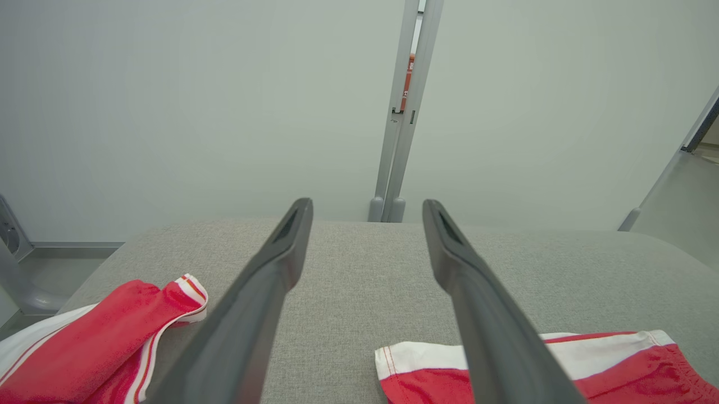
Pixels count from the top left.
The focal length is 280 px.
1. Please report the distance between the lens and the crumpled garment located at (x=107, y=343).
about 206 millimetres
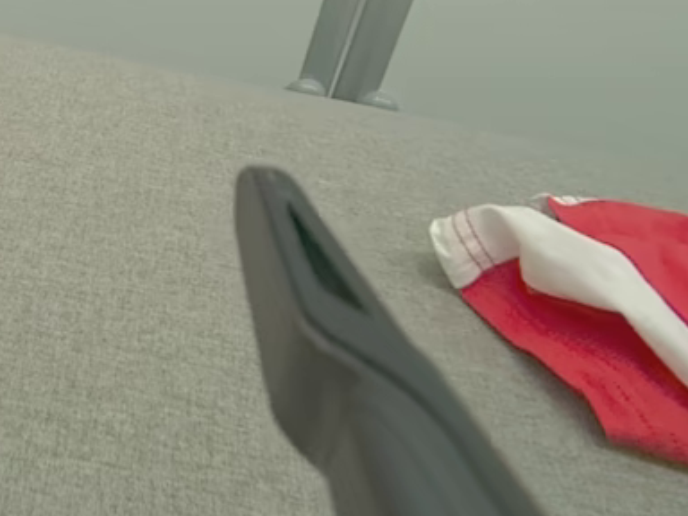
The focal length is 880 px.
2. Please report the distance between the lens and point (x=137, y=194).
about 351 millimetres
